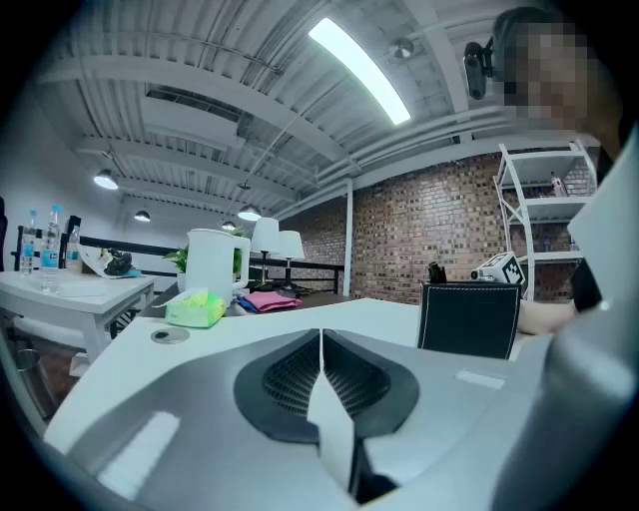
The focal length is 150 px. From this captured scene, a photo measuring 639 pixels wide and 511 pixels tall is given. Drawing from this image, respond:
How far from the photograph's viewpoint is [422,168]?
5.358 ft

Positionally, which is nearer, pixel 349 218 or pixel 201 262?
pixel 201 262

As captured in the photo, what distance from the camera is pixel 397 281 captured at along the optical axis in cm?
174.6

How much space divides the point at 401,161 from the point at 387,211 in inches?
32.33

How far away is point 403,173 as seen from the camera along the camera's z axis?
1821mm

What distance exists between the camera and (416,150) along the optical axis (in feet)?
5.393

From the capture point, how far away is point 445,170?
1403 mm

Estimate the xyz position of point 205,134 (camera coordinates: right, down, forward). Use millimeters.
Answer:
(-1619, -1719, 1469)

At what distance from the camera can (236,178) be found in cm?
262.2

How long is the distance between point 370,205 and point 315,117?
1.496m

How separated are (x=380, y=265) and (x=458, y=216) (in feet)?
3.715

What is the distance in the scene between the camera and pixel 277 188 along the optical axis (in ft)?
10.840

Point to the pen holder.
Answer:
(469, 319)

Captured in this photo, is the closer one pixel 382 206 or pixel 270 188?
pixel 382 206

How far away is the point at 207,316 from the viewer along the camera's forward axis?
23.6 centimetres

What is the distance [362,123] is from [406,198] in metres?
1.174

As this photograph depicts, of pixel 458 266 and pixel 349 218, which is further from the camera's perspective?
pixel 349 218

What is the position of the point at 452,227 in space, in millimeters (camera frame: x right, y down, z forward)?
(1471, -318, 1340)
